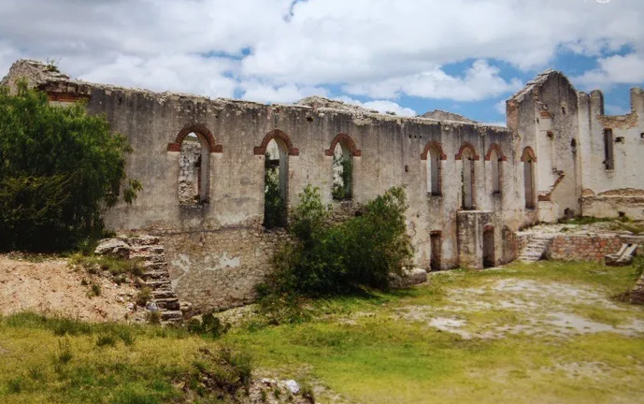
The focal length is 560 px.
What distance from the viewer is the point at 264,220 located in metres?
14.9

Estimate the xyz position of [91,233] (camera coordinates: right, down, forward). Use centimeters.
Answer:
(-472, 64, 1131)

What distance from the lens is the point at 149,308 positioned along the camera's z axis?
9749 mm

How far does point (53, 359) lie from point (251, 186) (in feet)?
27.4

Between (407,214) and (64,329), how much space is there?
12.8 meters

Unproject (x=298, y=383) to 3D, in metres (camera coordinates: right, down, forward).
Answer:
(-0.34, 2.66, 8.21)

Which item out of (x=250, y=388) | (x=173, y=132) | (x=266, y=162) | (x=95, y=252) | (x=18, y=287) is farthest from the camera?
(x=266, y=162)

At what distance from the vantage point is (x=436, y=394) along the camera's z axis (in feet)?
26.6

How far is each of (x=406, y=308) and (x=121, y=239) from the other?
691 cm

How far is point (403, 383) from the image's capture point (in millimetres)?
8510

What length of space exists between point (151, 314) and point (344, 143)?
884 centimetres

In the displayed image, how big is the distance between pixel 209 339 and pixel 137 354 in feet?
7.07

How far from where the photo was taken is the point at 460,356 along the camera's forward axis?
9.98 meters

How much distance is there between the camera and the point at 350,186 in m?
16.7

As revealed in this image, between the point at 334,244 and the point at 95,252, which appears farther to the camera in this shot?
the point at 334,244

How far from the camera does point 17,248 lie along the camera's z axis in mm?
10247

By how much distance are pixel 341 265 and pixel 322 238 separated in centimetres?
84

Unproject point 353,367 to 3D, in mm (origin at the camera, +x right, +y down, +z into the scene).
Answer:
(518, 2717, 9200)

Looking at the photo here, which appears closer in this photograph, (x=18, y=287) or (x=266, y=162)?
(x=18, y=287)

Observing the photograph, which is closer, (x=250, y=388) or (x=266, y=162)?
(x=250, y=388)

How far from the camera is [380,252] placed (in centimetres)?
1525

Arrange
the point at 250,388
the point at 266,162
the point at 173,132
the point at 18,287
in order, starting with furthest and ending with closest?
the point at 266,162 → the point at 173,132 → the point at 18,287 → the point at 250,388

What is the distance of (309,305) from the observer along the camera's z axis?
1358cm
